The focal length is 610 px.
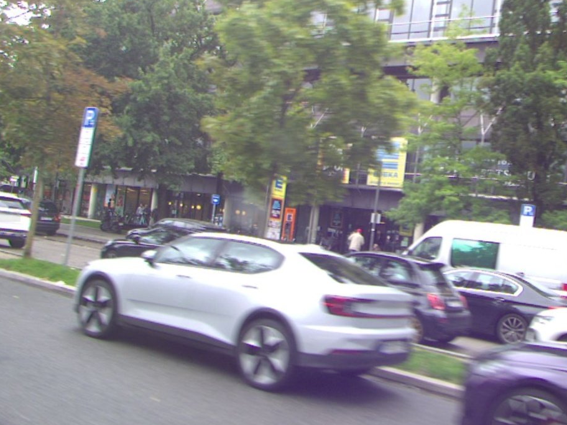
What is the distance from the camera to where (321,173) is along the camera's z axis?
10.3 m

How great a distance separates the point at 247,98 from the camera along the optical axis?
10.5 metres

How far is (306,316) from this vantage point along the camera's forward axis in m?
6.02

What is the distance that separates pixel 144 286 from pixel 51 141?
8.24 metres

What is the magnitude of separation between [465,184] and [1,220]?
17.2m

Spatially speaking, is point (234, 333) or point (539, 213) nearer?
point (234, 333)

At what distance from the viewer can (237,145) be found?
9941 mm

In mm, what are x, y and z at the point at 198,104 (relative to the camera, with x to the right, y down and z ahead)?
(-4074, -5075, 31632)

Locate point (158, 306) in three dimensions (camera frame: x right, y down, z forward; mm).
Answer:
(-1400, 1038, 7300)

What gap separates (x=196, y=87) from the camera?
3377cm

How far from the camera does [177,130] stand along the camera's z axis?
105 feet

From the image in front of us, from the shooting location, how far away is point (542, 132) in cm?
2232

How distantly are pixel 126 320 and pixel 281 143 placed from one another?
370 cm

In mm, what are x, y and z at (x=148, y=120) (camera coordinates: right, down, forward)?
(-6324, -4201, 31181)

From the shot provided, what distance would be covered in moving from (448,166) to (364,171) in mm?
14969

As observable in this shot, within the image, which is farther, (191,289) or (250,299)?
(191,289)

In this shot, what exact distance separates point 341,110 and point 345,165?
1773 mm

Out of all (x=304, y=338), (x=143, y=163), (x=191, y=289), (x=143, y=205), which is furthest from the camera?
(x=143, y=205)

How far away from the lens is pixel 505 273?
14.8 m

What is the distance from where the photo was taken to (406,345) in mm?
6396

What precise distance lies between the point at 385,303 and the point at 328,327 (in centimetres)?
66

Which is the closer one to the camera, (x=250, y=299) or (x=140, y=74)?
(x=250, y=299)

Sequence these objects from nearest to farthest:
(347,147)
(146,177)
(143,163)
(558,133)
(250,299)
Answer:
(250,299), (347,147), (558,133), (143,163), (146,177)
